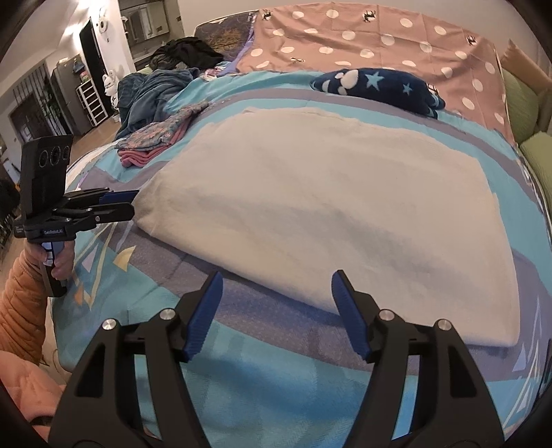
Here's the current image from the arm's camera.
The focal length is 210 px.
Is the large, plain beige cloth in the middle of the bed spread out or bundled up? Spread out
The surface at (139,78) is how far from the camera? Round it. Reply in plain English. Seen from the camera, the surface at (139,78) lies at a depth of 78 centimeters.
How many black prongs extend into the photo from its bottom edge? Two prongs
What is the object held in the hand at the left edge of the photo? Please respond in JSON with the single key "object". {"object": "black hand-held gripper"}
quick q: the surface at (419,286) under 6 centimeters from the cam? nope
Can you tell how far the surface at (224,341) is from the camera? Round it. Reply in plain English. The estimated depth of the surface at (224,341) from the camera is 13 centimeters.
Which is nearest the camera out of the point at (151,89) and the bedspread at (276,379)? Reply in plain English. The nearer to the camera, of the point at (151,89) and the bedspread at (276,379), is the bedspread.
